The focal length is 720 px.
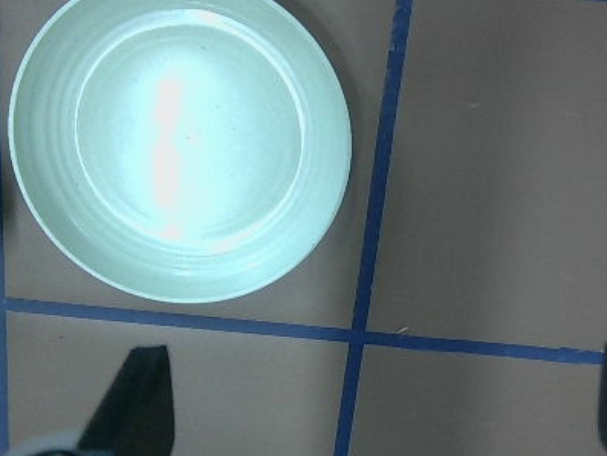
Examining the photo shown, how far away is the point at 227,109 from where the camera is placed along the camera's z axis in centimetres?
42.5

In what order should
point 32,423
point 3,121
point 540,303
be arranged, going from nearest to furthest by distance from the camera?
1. point 3,121
2. point 540,303
3. point 32,423

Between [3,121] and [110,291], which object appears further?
[110,291]

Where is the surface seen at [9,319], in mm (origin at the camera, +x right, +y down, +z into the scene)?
(-195, 60, 488)

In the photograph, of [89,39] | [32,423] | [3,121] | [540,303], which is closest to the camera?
[89,39]

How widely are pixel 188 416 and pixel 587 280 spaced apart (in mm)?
287

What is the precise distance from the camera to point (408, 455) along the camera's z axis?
0.519 meters

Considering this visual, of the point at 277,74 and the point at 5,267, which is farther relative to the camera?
the point at 5,267

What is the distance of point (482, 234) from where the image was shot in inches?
17.95

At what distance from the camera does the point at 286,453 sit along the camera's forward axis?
52.1 cm

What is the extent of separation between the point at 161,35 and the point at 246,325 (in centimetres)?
19.5

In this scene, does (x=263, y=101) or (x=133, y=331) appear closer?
(x=263, y=101)

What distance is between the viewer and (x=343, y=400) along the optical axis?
1.653ft

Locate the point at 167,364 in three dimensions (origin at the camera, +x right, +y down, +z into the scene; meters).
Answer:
(-0.027, 0.027, 0.144)

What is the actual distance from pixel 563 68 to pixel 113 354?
0.344m

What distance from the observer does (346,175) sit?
1.380ft

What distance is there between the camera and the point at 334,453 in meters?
0.520

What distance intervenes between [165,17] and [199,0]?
2.3 centimetres

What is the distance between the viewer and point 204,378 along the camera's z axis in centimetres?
50.0

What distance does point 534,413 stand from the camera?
0.504 meters

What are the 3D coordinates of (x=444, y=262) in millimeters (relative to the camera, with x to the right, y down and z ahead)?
(91, 22, 464)

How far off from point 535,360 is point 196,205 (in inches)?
9.89

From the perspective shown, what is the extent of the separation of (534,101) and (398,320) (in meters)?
0.167
